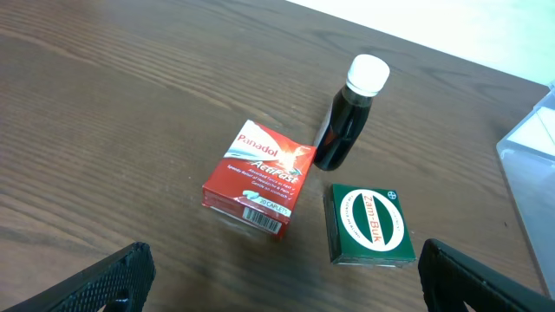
Question: Find x, y, z, in cm, such that the dark bottle is at the fingertip point plus (x, y, z) along the camera axes x right, y down, z forward.
Answer: (5.8, -6.6, 14.6)

